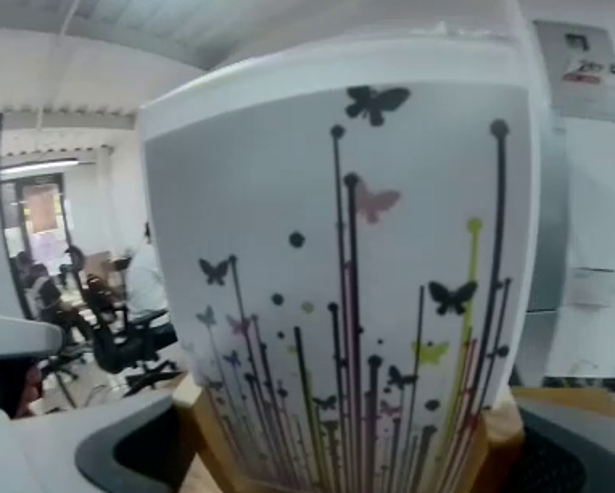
From the camera, how far is point (435, 371), in inches? Just the number. Answer: 2.4
what depth is point (377, 387) at
In inches, please. Just the number. Answer: 2.7
Estimate the camera's range to point (433, 356). In inches, please. Just the number. Answer: 2.4
